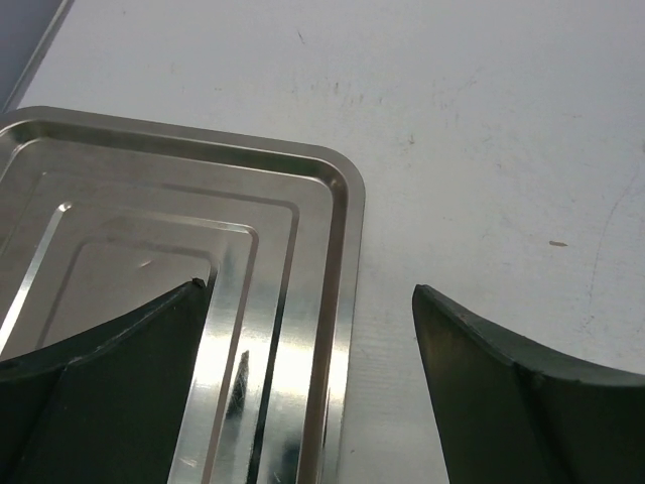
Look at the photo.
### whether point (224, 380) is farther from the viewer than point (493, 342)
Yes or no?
Yes.

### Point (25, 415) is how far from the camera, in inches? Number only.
2.4

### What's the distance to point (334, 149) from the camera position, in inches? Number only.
11.2

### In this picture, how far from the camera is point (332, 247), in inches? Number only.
9.9

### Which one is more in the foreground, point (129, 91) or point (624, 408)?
point (624, 408)

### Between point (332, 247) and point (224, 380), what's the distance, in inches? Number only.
4.0

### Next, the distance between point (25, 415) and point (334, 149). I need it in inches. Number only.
9.9

